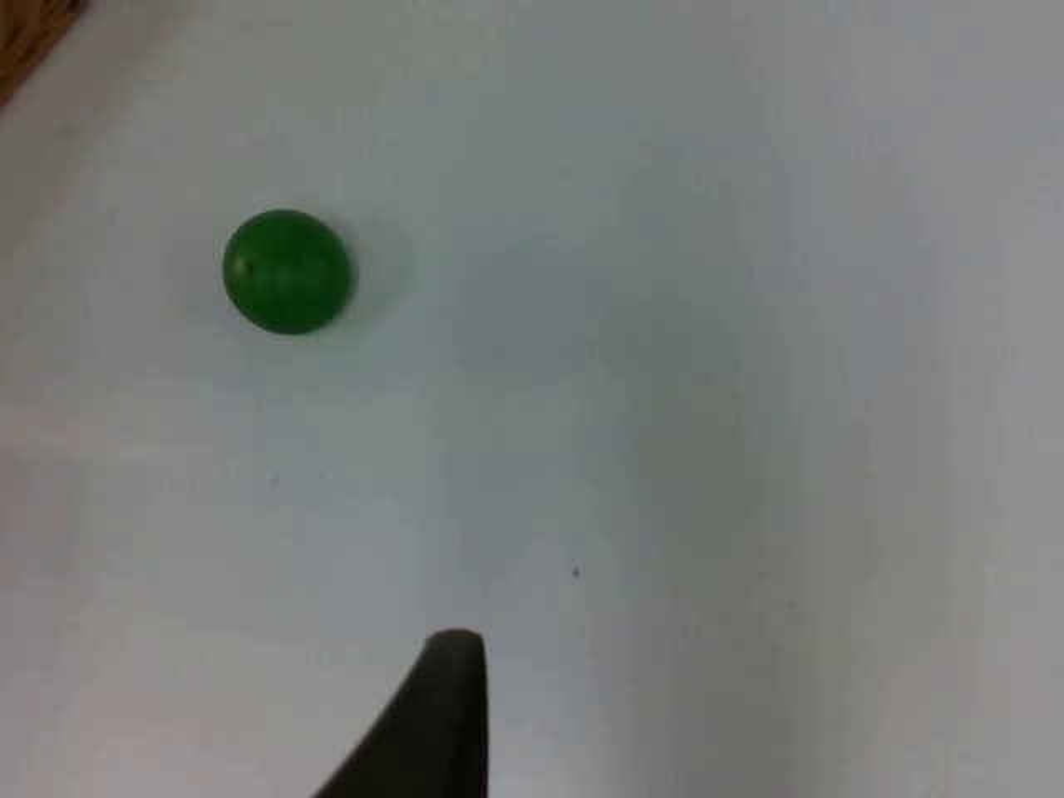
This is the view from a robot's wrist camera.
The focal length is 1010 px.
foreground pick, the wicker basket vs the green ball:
green ball
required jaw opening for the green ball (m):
0.043
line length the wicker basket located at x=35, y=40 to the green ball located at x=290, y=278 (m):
0.163
